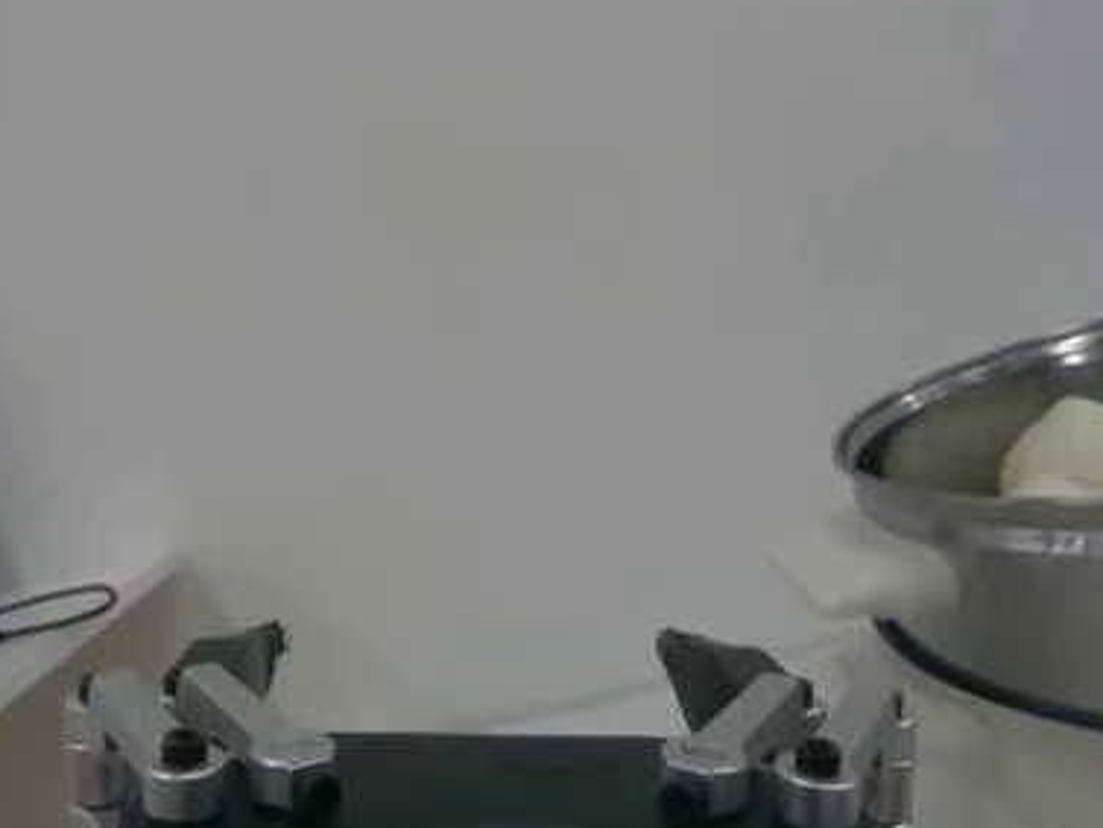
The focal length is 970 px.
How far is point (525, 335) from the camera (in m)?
0.732
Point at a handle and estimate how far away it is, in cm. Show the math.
Location: (864, 574)
Edge pixels: (774, 568), (943, 558)
Apparent size = sqrt((943 - 774)^2 + (568 - 558)^2) = 169 px
True size: about 6.0 cm
Distance from the camera = focal length * true size / apparent size = 970 * 6.0 / 169 = 34.4 cm
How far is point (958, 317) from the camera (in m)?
0.675
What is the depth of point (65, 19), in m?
0.766
